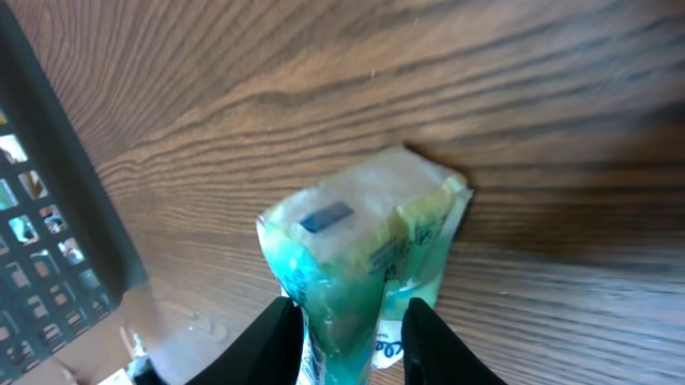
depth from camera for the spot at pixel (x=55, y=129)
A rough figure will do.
35 centimetres
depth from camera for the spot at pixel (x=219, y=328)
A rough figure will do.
31 centimetres
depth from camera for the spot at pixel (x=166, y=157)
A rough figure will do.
23 centimetres
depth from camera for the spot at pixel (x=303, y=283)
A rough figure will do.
8 centimetres
